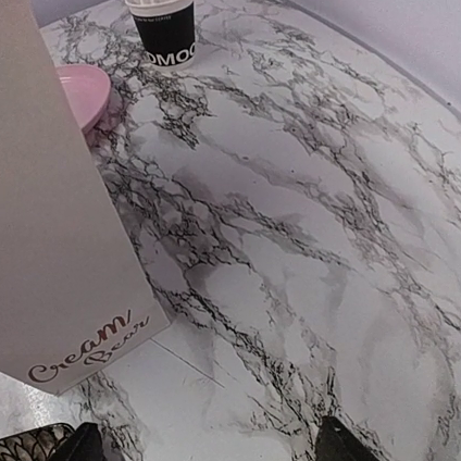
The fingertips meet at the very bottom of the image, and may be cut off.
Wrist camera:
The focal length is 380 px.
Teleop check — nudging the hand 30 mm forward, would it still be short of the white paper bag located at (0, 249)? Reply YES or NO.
YES
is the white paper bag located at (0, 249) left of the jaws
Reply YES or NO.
YES
